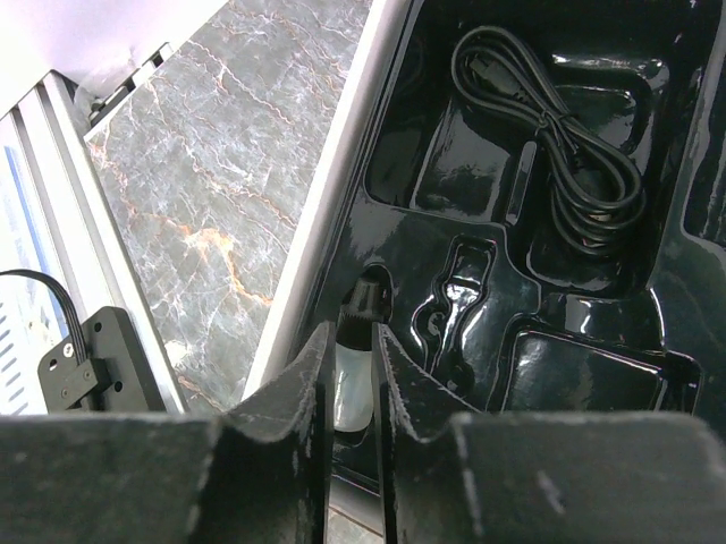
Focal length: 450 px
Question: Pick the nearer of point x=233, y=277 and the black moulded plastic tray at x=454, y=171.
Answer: The black moulded plastic tray at x=454, y=171

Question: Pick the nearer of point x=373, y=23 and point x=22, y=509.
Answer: Point x=22, y=509

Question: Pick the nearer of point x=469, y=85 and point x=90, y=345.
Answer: Point x=469, y=85

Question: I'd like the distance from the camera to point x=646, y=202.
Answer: 6.1 inches

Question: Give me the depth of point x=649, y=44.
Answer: 6.5 inches

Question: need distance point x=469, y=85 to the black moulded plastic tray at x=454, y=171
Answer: 1.5 inches

